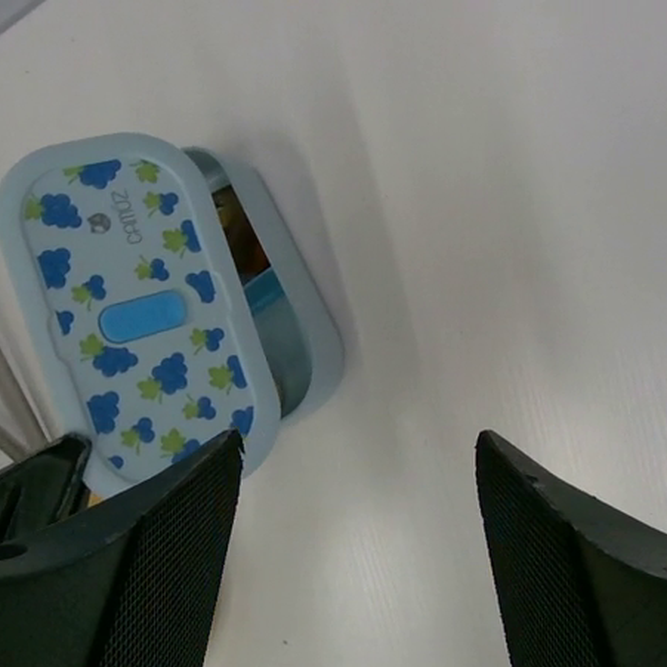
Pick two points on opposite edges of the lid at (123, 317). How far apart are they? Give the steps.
Actual size ≈ 10.1 cm
Opposite edges: (36, 347), (239, 279)
Size in the image = √((239 - 36)² + (347 - 279)²) = 214 px
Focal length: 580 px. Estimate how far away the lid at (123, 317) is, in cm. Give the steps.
Distance = focal length × actual size / size in the image = 580 × 10.1 / 214 = 27.4 cm
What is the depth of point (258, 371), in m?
0.299
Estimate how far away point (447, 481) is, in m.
0.350
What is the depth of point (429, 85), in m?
0.337
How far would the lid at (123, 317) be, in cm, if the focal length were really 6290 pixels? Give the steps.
Distance = focal length × actual size / size in the image = 6290 × 10.1 / 214 = 296.9 cm
